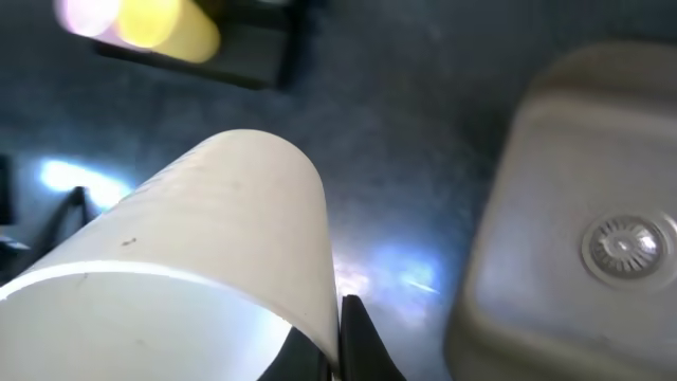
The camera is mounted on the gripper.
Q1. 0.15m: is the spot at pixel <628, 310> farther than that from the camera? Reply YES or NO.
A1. YES

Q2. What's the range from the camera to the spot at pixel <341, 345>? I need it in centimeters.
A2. 7.8

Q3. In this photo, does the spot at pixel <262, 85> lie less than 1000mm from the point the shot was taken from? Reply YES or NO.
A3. YES

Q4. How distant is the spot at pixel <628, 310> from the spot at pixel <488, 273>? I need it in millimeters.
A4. 120

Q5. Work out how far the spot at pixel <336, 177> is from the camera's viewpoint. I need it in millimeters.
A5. 379

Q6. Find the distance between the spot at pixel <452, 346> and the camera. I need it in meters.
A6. 0.352

